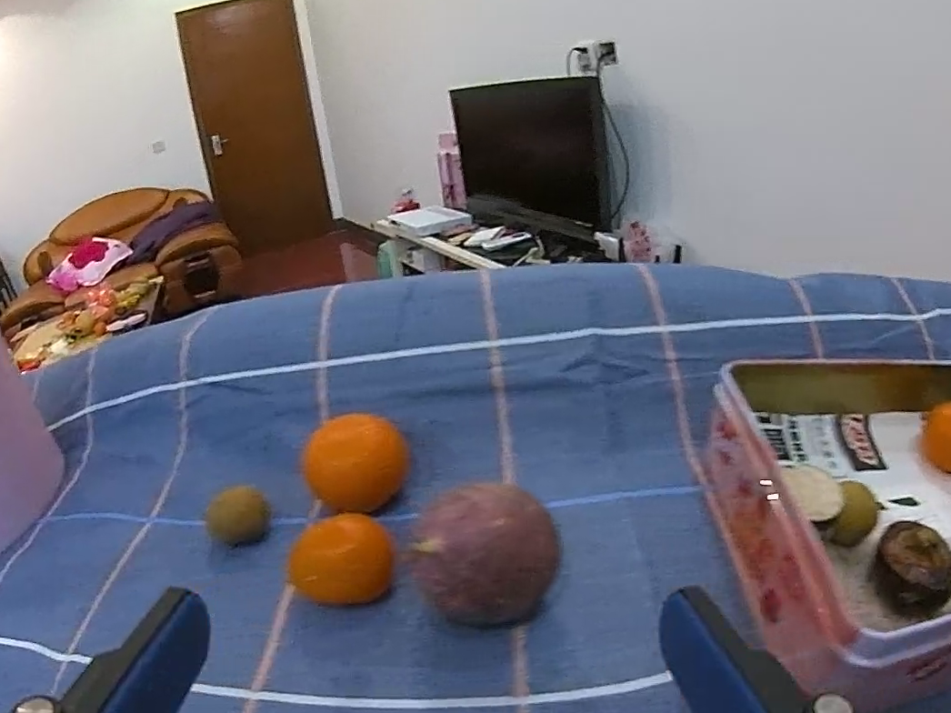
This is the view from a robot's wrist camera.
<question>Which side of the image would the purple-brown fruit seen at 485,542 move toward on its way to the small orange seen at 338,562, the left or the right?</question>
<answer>left</answer>
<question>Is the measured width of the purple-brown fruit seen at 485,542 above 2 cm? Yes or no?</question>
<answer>yes</answer>
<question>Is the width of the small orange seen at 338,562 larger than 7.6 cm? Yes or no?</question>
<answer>no</answer>
